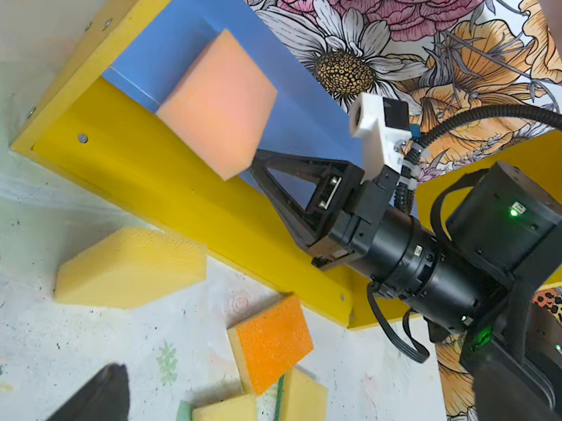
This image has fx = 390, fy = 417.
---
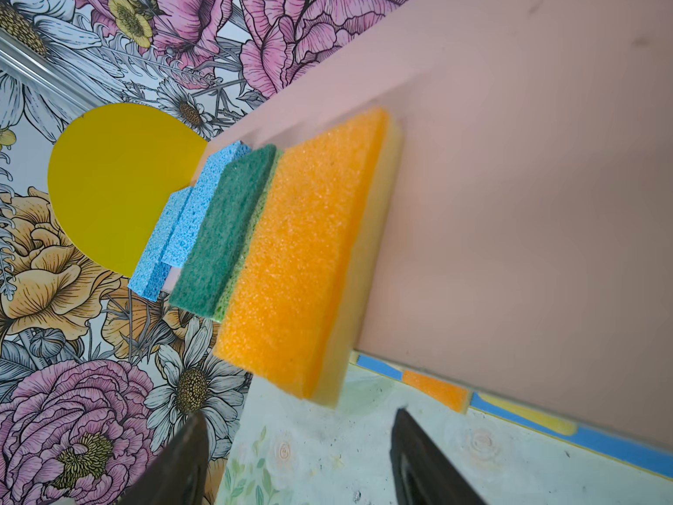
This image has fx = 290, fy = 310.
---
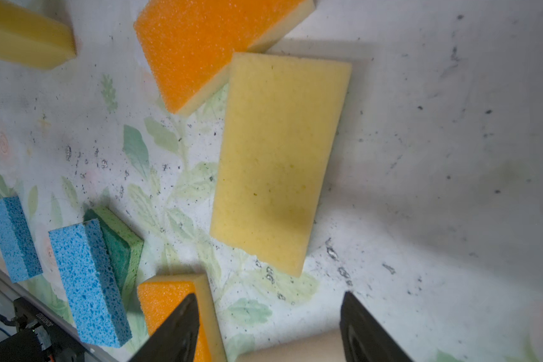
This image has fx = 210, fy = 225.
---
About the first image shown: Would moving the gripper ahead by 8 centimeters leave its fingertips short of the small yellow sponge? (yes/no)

Yes

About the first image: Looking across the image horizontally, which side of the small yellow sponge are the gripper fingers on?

right

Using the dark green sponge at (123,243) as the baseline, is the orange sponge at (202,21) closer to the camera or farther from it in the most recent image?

closer

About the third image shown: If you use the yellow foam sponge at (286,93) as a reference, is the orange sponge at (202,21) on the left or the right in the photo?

left

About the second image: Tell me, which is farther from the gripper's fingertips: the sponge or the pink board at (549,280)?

pink board

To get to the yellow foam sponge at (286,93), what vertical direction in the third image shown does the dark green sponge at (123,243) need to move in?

up

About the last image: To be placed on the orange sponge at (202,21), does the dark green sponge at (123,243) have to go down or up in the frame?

up

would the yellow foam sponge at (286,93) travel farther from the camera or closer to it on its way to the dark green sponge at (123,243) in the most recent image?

farther

